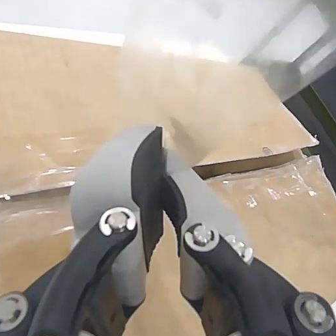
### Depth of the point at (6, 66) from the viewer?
18.8 centimetres.

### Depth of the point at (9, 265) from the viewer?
13.9 centimetres.

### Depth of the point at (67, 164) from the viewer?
17.7 centimetres.

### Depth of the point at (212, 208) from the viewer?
10.2 centimetres.

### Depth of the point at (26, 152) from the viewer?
16.8 centimetres.

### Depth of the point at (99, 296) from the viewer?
8.0 centimetres.

